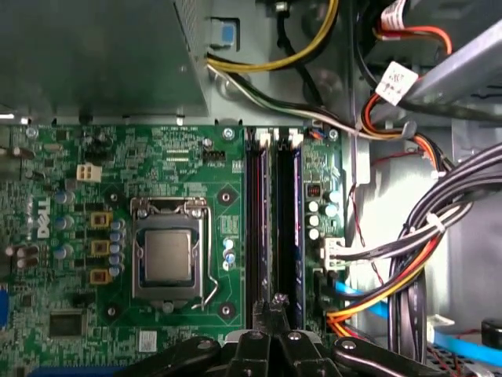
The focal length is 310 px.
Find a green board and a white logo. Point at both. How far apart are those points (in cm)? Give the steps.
Green board: pixel (147, 160), depth ≈ 21.1 cm
White logo: pixel (44, 204), depth ≈ 20.6 cm
Gap in the image plane ≈ 7.4 cm
Depth gap = 21.1 - 20.6 = 0.5 cm
Total distance = √(gap in the image plane² + depth gap²) = √(7.4² + 0.5²) = 7.4 cm
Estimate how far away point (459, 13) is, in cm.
16.5
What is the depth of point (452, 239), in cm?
23.3
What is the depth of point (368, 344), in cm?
9.8
